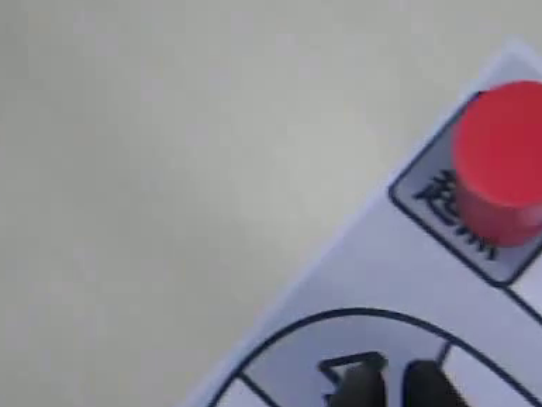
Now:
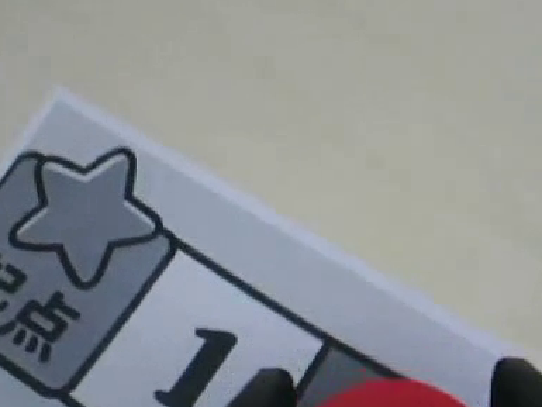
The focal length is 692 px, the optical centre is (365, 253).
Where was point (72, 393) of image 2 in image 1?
[512, 286]
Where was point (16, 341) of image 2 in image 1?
[469, 241]
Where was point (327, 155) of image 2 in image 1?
out of view
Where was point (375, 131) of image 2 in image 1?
out of view
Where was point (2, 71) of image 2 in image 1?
[454, 21]
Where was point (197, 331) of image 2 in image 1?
out of view
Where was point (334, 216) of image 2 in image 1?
out of view
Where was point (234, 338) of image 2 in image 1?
out of view
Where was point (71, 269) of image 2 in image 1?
hidden
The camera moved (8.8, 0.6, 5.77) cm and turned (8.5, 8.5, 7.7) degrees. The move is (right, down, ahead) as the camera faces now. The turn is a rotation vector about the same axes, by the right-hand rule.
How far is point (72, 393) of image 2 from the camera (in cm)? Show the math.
Same point in image 1: (512, 286)
Lens distortion: small
Without the rotation = (512, 286) rotated by (-8.5, -8.5, -7.7) degrees = (419, 375)
Disparity in x = 419 - 72 = 347 px
Pixels from centre = 419 - 365 = 54 px
Depth = (focal length * move right - pixels from centre * move ahead) / disparity = (692 * 8.8 - 54 * 5.77) / 347 = (6089.6 - 311.58) / 347 = 5778.02 / 347 = 16.7 cm
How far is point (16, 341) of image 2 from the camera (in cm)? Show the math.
Same point in image 1: (469, 241)
Lens distortion: small
Without the rotation = (469, 241) rotated by (-8.5, -8.5, -7.7) degrees = (370, 337)
Disparity in x = 370 - 16 = 354 px
Pixels from centre = 370 - 365 = 5 px
Depth = (focal length * move right - pixels from centre * move ahead) / disparity = (692 * 8.8 - 5 * 5.77) / 354 = (6089.6 - 28.85) / 354 = 6060.75 / 354 = 17.1 cm
